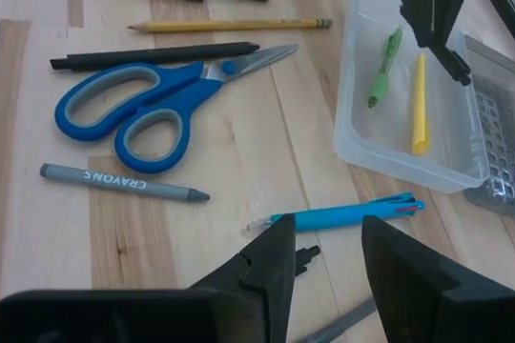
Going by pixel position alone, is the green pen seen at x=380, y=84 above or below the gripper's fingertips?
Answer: above
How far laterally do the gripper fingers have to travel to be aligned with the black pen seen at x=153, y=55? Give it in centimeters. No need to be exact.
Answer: 11 centimeters left
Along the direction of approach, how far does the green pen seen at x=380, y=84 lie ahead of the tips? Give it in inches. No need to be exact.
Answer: 8 inches
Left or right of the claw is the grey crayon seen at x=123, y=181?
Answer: left
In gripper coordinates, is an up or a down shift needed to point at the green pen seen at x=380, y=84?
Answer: up
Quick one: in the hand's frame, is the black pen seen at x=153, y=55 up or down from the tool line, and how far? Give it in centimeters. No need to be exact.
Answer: 6 centimeters up
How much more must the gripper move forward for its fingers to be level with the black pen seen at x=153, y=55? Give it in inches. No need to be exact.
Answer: 5 inches
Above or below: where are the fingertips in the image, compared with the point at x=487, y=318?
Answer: above
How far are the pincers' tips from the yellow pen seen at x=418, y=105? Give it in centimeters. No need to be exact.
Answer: 23 centimeters
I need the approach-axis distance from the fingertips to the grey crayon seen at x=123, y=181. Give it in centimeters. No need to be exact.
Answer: 7 centimeters
